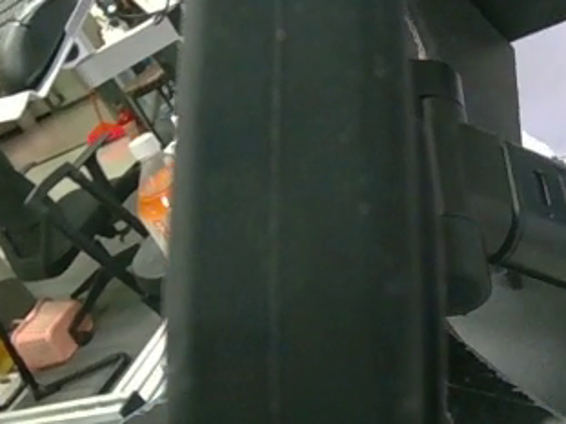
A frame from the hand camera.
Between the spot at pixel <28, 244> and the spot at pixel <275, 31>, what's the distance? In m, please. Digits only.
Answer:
3.14
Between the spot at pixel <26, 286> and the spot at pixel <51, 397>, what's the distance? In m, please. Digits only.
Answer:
0.65
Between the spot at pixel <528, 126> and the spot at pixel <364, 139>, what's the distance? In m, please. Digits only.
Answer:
0.75
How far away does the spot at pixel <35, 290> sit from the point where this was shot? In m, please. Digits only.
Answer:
3.42
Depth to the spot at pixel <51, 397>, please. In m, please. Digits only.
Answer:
2.89
